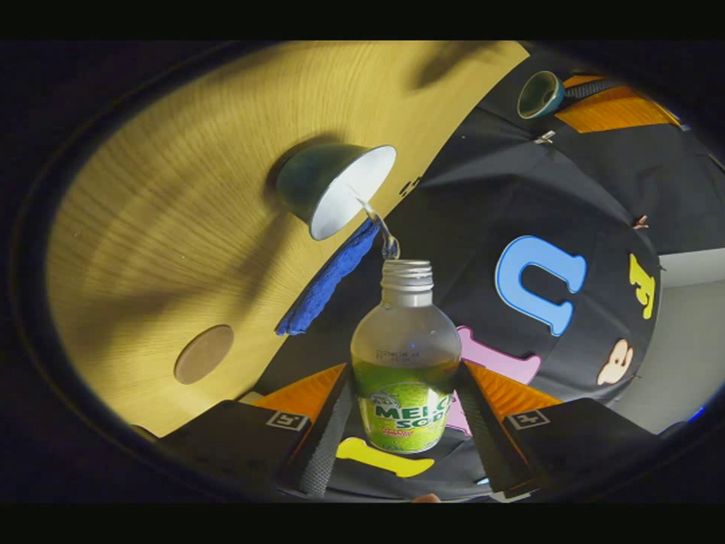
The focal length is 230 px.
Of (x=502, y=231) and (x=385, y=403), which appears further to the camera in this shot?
(x=502, y=231)

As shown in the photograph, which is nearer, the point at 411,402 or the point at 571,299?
the point at 411,402

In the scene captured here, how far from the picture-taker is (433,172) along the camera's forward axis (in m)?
0.674

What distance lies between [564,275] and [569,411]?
0.635 metres

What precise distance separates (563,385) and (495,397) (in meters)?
0.658

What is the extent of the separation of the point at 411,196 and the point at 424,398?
0.659 meters

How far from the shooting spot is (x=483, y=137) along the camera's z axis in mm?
531

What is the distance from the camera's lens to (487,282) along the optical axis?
0.504 meters

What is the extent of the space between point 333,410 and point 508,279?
0.552 meters

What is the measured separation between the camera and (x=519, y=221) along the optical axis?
562mm

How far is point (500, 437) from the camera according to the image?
48mm

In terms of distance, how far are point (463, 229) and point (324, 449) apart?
636 mm

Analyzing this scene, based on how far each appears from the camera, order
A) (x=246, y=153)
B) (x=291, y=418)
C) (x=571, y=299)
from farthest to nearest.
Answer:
1. (x=571, y=299)
2. (x=246, y=153)
3. (x=291, y=418)

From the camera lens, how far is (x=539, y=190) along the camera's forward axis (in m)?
0.489

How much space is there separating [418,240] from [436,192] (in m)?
0.238

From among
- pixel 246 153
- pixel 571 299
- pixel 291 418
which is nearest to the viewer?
pixel 291 418

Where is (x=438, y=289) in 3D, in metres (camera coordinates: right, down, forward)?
(0.178, 0.045, 0.521)

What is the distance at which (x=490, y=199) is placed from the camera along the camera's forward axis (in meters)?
0.597

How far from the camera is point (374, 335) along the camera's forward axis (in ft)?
0.372

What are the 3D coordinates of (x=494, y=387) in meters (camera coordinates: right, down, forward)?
(0.065, 0.067, 0.087)

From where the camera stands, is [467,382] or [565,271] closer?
[467,382]

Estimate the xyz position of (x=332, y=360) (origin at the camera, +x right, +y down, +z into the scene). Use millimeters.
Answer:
(-76, 224, 486)

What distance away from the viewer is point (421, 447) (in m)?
0.104
